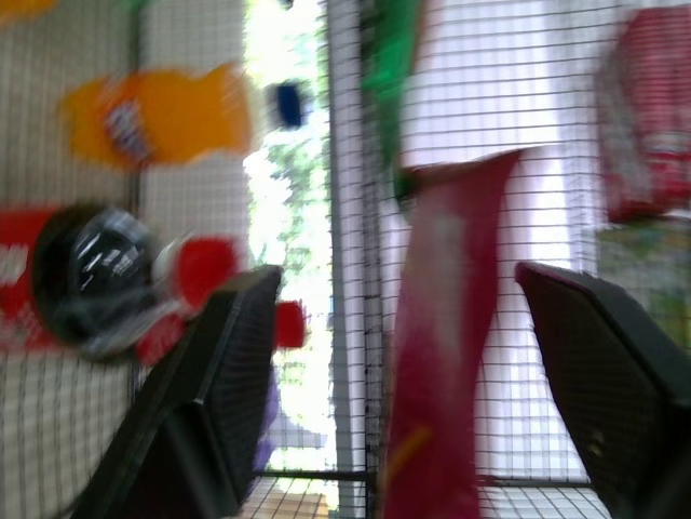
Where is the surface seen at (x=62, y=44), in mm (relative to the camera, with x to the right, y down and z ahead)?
(-208, -160, 321)

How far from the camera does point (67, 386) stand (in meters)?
0.315

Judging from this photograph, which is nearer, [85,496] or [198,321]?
[85,496]

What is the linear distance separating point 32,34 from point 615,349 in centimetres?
38.4

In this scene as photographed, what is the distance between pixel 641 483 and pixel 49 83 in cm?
38.3

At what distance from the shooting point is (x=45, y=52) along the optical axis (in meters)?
0.305

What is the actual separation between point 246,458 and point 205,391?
0.068ft

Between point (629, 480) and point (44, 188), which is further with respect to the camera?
point (44, 188)

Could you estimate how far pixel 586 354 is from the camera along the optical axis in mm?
74

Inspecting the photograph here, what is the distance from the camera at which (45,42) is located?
1.005 feet

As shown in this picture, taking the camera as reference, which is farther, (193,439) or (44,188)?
(44,188)

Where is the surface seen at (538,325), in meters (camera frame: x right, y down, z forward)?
(0.045, 0.015, 0.094)

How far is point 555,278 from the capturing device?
0.086 metres

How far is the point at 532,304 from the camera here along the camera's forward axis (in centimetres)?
9.4

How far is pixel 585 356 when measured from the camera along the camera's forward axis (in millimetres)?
75

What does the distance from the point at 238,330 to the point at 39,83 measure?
322 mm

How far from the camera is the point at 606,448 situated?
2.74 inches

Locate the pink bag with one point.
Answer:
(443, 358)
